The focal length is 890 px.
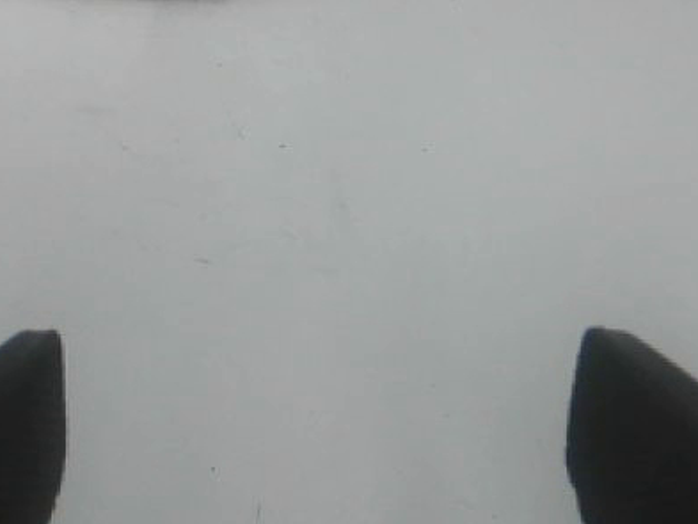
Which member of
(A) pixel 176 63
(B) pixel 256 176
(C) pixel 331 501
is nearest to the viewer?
(C) pixel 331 501

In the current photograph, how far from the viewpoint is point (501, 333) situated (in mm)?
414

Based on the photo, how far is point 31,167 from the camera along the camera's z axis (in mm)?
443

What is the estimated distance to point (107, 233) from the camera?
0.426 m

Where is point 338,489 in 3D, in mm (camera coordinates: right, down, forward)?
(-5, 90, 370)

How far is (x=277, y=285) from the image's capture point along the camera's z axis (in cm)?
41.7

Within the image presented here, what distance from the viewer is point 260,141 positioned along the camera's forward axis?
0.463 meters

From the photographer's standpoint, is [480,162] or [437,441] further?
[480,162]

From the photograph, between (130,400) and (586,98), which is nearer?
(130,400)

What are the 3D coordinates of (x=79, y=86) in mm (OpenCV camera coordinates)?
(-148, -96, 476)

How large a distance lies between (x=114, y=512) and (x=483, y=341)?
6.78 inches

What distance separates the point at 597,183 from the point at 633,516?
0.378 meters

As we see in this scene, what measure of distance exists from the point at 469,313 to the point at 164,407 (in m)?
0.143

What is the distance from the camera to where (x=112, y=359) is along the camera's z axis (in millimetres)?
392

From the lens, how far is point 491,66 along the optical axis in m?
0.509

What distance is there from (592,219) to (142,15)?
0.280 metres

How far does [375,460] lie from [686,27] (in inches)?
13.42

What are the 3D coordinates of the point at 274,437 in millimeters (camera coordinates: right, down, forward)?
(-31, 72, 379)

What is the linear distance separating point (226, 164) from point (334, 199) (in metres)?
0.060

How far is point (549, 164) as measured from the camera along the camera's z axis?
47.1 centimetres

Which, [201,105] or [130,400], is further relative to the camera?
[201,105]

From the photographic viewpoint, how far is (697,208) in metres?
0.463

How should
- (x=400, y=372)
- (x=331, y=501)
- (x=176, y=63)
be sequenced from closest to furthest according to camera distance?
(x=331, y=501) → (x=400, y=372) → (x=176, y=63)
